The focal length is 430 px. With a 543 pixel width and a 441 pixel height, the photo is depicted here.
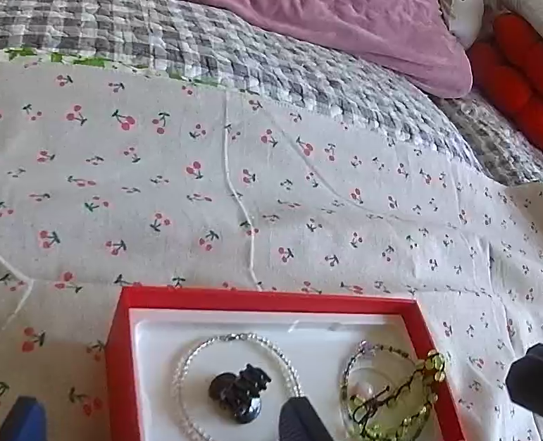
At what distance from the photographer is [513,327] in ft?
1.28

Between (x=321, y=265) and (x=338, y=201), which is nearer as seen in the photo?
(x=321, y=265)

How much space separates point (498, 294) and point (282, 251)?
0.886 feet

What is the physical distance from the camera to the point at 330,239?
0.33 meters

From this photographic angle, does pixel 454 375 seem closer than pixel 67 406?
No

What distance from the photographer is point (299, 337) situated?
8.73 inches

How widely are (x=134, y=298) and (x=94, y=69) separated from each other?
21.2 cm

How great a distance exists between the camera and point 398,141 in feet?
1.48

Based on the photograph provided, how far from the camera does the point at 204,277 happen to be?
26.4 cm

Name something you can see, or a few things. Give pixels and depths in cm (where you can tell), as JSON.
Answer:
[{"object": "red box", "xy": [122, 408]}, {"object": "checked quilt", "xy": [144, 29], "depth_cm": 37.4}, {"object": "green bead bracelet", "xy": [389, 415]}, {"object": "black hair clip", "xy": [237, 392], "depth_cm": 16.6}]

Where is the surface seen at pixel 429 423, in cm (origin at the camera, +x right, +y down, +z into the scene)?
(9.6, 10.8, 21.7)

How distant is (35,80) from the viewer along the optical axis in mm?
279

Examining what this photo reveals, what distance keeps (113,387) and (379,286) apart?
21.5 centimetres

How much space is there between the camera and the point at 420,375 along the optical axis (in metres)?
0.23

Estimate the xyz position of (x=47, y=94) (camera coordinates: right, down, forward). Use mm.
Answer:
(-158, -100, 282)

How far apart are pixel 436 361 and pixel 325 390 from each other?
0.223 feet

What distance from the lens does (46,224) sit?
8.69 inches

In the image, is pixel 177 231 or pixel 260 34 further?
pixel 260 34
